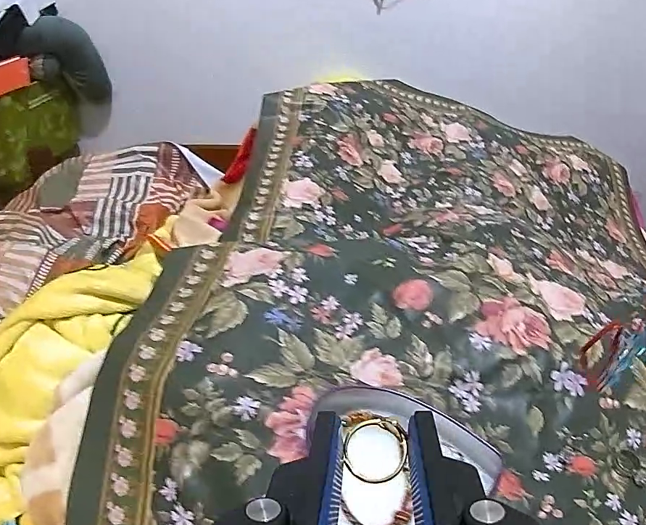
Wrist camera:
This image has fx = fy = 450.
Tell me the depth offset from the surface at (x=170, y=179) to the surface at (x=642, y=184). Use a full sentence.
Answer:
Relative to the surface at (x=170, y=179), the surface at (x=642, y=184) is further back by 0.59 metres.
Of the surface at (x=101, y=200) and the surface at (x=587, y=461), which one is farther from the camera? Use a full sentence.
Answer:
Out of the surface at (x=587, y=461) and the surface at (x=101, y=200), the one further from the camera is the surface at (x=101, y=200).
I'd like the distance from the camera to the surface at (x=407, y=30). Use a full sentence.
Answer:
From the lens, the surface at (x=407, y=30) is about 1.33 metres away.
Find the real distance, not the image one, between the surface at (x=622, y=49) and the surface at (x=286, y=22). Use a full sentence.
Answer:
The surface at (x=286, y=22) lies at a distance from the surface at (x=622, y=49) of about 1.21 metres.
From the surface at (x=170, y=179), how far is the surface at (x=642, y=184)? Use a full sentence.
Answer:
Going straight from the surface at (x=170, y=179) to the surface at (x=642, y=184) covers 1.79 metres.
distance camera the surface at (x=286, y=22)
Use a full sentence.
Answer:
The z-distance from the camera to the surface at (x=286, y=22) is 1.34 metres.
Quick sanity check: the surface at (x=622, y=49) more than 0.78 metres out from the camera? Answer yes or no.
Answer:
Yes
